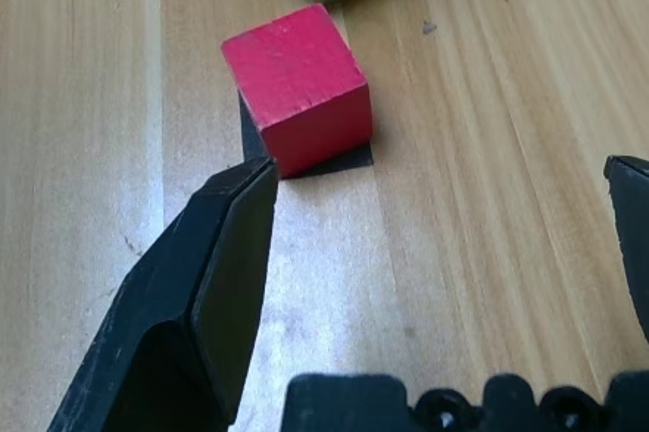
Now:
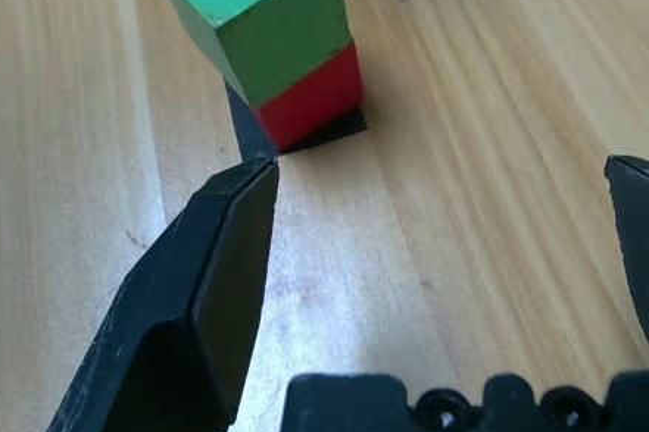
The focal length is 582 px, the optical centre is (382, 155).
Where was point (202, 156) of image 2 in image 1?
[207, 169]
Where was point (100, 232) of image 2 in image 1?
[100, 234]
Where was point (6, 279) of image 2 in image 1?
[4, 269]
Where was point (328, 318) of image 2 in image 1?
[310, 351]
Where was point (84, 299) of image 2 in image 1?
[76, 299]
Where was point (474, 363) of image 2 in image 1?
hidden
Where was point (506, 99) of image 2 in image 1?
[516, 151]
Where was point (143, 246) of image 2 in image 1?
[138, 253]
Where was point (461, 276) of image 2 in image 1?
[444, 328]
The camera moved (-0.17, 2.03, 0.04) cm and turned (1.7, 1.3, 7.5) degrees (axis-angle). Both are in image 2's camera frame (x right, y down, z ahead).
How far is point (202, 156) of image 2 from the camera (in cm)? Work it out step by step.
Same point in image 1: (207, 169)
Lens distortion: small
Corrected for the turn = (207, 169) rotated by (-1.7, -1.3, -7.5) degrees = (197, 210)
Shift in y = 210 - 156 = 54 px
Pixels from centre = 210 - 155 = 55 px
Depth = (focal length * move down - pixels from centre * move ahead) / shift = (582 * 2.03 - 55 * 0.04) / 54 = (1181.46 - 2.2) / 54 = 1179.26 / 54 = 21.8 cm
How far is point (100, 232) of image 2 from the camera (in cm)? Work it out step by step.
Same point in image 1: (100, 234)
Lens distortion: small
Corrected for the turn = (100, 234) rotated by (-1.7, -1.3, -7.5) degrees = (96, 290)
Shift in y = 290 - 232 = 58 px
Pixels from centre = 290 - 155 = 135 px
Depth = (focal length * move down - pixels from centre * move ahead) / shift = (582 * 2.03 - 135 * 0.04) / 58 = (1181.46 - 5.4) / 58 = 1176.06 / 58 = 20.3 cm
